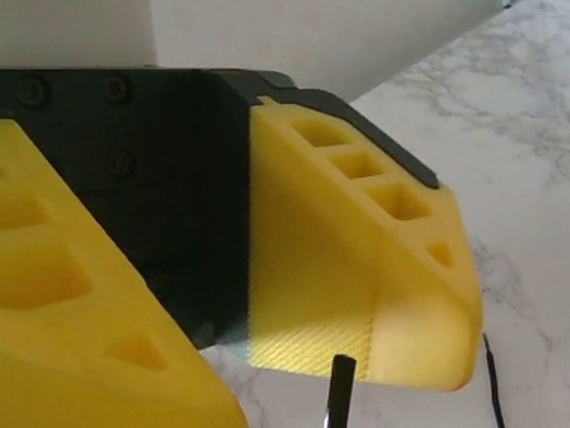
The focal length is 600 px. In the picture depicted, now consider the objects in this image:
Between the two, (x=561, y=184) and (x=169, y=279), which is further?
(x=561, y=184)

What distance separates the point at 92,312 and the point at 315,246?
0.176ft

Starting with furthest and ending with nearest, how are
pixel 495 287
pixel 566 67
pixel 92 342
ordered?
pixel 566 67 > pixel 495 287 > pixel 92 342

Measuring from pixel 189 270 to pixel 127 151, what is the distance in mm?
33

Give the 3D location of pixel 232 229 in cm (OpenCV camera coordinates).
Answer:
(-1.1, 0.4, 13.4)

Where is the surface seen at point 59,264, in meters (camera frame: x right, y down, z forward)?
(-0.027, 0.006, 0.071)

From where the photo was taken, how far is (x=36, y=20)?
4.71 inches

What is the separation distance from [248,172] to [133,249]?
1.26 inches

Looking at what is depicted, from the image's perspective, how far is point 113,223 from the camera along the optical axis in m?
0.129

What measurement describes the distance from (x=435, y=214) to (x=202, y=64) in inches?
25.39

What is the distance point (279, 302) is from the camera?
124mm

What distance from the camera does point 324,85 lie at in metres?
0.782

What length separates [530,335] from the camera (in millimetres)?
398

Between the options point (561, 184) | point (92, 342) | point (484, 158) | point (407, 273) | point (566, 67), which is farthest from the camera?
point (566, 67)

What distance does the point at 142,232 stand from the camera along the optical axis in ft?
0.439

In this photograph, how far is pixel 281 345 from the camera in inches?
4.98

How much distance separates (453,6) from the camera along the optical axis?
79.7cm

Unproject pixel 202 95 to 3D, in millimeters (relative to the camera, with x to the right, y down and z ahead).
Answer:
(-18, -26, 134)

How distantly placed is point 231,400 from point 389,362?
4.7cm

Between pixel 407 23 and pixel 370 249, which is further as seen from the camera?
pixel 407 23

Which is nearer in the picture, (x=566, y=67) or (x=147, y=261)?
(x=147, y=261)

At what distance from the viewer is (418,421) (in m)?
0.386

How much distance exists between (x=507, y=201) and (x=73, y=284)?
18.94 inches
